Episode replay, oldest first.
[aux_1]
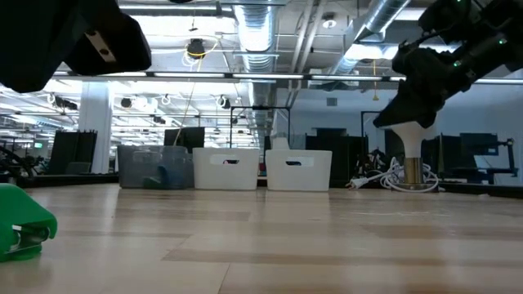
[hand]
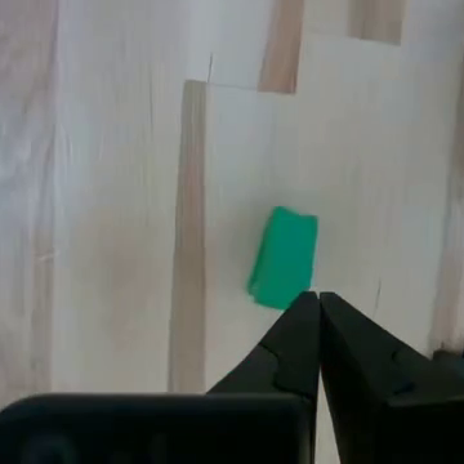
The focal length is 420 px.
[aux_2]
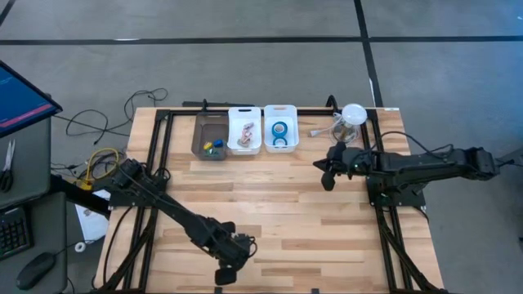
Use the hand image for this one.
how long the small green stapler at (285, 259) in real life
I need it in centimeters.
3.8 centimetres
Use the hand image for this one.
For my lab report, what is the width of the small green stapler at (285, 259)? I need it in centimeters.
2.3 centimetres
